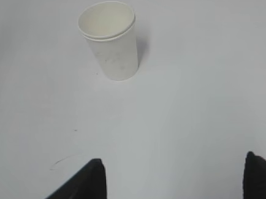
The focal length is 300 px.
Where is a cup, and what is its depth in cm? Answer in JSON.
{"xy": [110, 40], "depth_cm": 36.2}
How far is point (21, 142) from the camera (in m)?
0.380
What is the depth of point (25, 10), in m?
0.547
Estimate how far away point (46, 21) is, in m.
0.527
